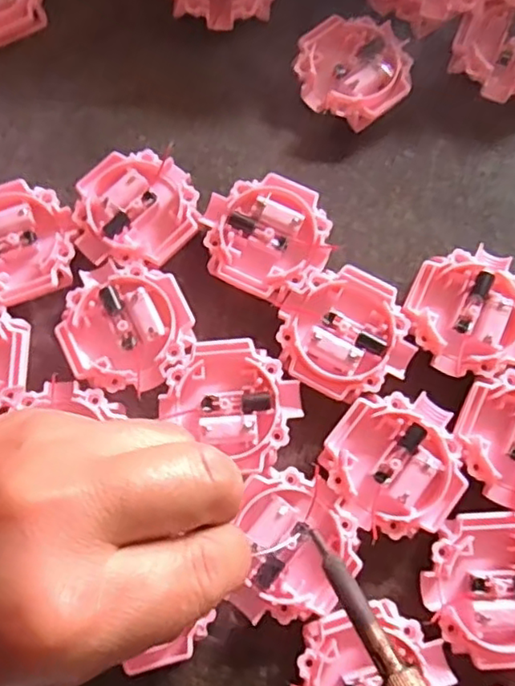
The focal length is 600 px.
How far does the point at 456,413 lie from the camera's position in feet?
0.81

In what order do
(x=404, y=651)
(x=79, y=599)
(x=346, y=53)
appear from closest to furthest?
(x=79, y=599) → (x=404, y=651) → (x=346, y=53)

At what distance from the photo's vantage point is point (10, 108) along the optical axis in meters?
0.28

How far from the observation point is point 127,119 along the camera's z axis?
0.28 metres

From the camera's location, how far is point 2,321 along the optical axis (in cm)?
24.5

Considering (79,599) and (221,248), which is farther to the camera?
(221,248)

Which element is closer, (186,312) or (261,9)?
(186,312)

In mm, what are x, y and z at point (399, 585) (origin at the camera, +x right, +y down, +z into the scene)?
(55, 94, 240)

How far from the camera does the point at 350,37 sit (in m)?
0.28

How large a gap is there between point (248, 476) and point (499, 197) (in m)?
0.17

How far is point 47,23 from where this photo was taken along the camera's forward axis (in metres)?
0.29

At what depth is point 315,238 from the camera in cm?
25.6

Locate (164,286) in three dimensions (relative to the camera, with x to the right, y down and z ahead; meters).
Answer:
(-0.039, -0.023, 0.249)

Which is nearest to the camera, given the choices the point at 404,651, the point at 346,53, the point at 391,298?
the point at 404,651

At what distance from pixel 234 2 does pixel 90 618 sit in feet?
0.88

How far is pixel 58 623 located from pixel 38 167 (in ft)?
0.69

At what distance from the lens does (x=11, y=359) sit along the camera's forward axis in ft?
0.79

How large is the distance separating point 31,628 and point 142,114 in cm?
23.0

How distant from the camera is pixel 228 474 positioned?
167 mm

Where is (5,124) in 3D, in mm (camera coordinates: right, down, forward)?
(-120, -104, 280)

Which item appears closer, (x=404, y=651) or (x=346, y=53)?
(x=404, y=651)

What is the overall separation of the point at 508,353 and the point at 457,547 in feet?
0.26

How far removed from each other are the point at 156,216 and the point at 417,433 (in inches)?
5.62
